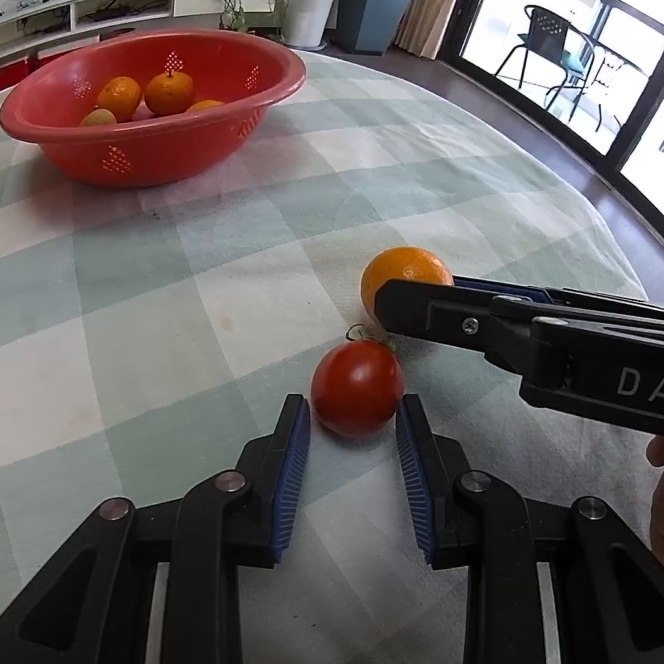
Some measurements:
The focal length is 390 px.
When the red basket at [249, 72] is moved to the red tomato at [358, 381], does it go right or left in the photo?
right
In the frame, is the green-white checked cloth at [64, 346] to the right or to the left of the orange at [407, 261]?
left
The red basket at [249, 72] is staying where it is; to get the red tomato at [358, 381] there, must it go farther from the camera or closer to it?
farther
